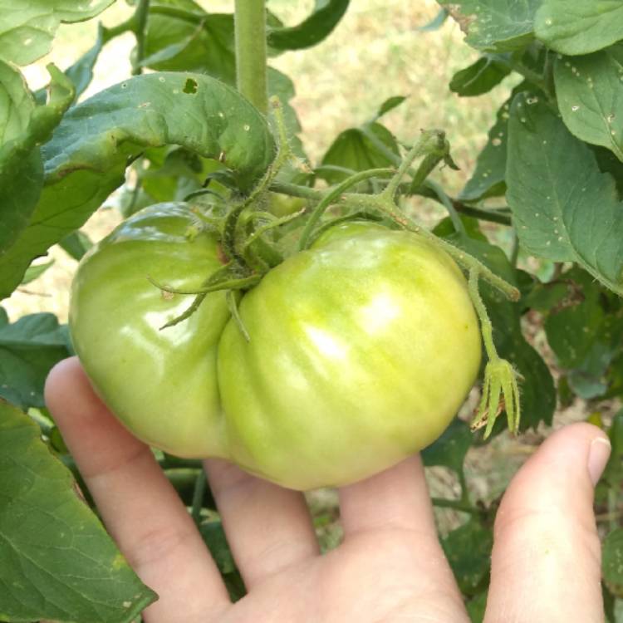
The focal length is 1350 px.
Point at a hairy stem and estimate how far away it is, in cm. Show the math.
Position in the image: (334, 197)
Edges: (298, 243), (392, 169)
Apparent span = √((392 − 298)² + (243 − 169)²) = 120 px
Actual span ≈ 3.1 cm
Distance from the camera = focal length × actual span ÷ apparent span = 1350 × 3.1 ÷ 120 = 34.9 cm
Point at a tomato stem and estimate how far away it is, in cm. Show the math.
Position in the image: (493, 374)
Edges: (473, 267), (513, 432)
Apparent span = √((513 − 473)² + (432 − 267)²) = 170 px
Actual span ≈ 4.2 cm
Distance from the camera = focal length × actual span ÷ apparent span = 1350 × 4.2 ÷ 170 = 33.4 cm
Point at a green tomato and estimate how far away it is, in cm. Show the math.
Position in the image: (299, 360)
Edges: (73, 327), (475, 367)
Apparent span = √((475 − 73)² + (367 − 327)²) = 404 px
Actual span ≈ 10.2 cm
Distance from the camera = focal length × actual span ÷ apparent span = 1350 × 10.2 ÷ 404 = 34.1 cm
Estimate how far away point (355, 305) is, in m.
0.334
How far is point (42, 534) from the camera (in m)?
0.334
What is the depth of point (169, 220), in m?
0.365
